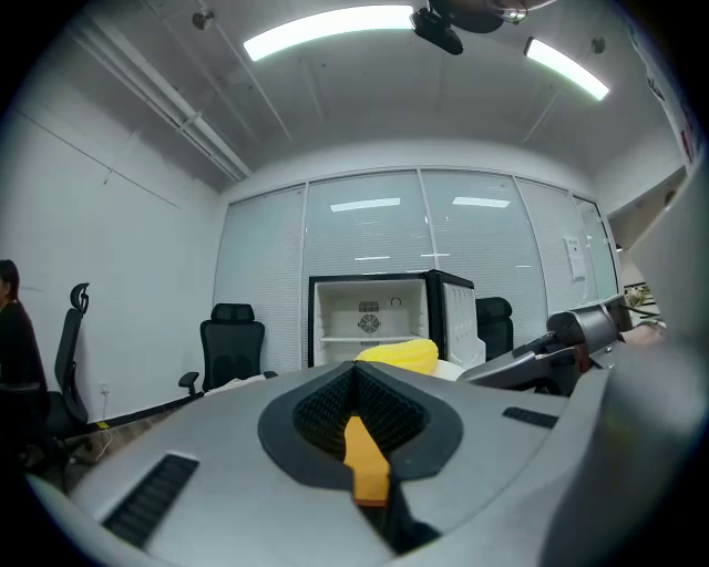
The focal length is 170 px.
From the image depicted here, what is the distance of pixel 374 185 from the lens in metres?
1.332

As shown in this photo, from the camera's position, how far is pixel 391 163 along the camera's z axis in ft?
4.442

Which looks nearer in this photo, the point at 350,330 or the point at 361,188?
the point at 350,330

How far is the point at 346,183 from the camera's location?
138.1cm

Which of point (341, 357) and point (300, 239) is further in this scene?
point (300, 239)

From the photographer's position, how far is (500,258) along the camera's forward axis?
1.065m

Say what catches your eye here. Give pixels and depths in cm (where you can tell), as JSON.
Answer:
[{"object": "corn", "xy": [401, 353]}, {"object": "fridge", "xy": [371, 321], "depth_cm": 68.6}]

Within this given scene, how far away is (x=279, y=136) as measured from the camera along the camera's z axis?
1.682 metres

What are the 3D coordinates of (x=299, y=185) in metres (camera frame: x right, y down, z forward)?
(-0.535, -0.939, 1.465)

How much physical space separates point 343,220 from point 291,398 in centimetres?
136.4

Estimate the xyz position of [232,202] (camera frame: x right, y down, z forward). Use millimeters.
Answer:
(-1418, -920, 1581)

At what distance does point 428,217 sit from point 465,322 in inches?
36.60

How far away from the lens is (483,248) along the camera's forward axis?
1098 mm

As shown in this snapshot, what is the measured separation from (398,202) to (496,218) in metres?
0.870

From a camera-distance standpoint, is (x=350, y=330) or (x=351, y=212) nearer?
(x=350, y=330)

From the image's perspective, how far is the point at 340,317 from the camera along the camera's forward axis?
701 mm

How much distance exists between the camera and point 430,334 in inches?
18.50

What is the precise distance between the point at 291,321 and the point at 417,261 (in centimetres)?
104.6
